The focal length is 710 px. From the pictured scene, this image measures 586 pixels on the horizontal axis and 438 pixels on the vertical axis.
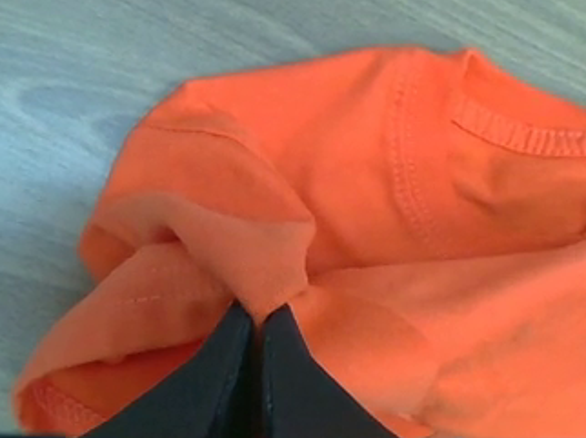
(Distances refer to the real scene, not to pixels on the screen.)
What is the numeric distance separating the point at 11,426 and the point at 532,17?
0.278 meters

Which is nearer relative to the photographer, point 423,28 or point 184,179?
point 184,179

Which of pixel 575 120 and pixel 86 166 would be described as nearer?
pixel 86 166

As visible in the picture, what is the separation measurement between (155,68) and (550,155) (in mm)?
161

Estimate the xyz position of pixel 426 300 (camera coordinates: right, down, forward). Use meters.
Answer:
(0.048, 0.029, 0.255)

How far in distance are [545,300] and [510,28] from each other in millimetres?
114

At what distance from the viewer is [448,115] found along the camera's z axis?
11.00 inches

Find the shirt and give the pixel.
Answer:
(519, 255)

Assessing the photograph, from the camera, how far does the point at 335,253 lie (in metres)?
0.270

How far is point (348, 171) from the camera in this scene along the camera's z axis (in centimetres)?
26.7

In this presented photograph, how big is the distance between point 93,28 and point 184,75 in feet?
0.114

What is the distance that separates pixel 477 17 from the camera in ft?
0.959

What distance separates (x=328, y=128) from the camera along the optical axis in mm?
264

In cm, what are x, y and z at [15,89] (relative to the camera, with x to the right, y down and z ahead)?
(-9.3, -4.3, 23.8)

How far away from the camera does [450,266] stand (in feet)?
0.892

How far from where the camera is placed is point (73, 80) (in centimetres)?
24.4

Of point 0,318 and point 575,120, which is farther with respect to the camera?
point 575,120

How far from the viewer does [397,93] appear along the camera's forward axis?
27.1 centimetres
